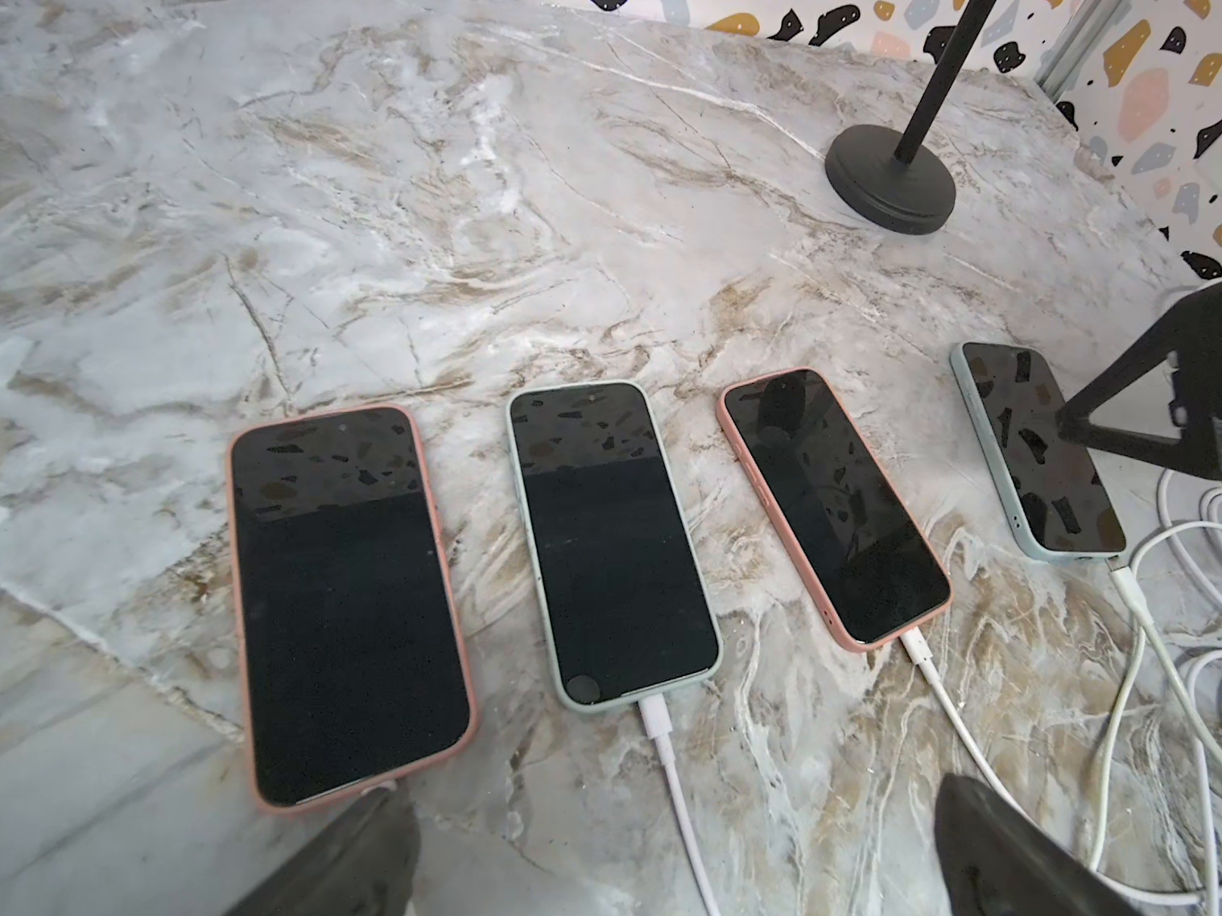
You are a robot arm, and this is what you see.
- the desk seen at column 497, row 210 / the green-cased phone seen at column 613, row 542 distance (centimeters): 22
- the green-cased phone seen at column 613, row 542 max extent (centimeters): 15
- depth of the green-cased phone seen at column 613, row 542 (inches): 10
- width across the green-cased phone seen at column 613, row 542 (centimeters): 7
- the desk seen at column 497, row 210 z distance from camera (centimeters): 34
